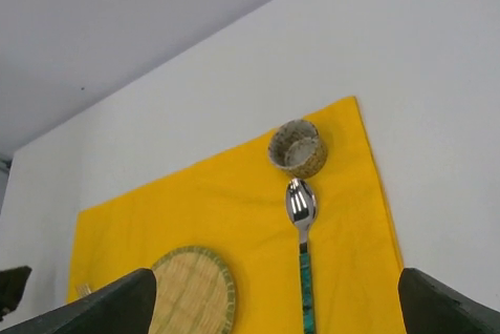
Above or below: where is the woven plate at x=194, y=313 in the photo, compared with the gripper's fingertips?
below
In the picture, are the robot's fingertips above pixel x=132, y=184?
no
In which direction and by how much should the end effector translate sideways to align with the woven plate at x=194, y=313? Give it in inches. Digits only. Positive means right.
-4.6
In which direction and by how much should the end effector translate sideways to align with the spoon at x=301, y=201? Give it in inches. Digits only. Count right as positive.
0.9
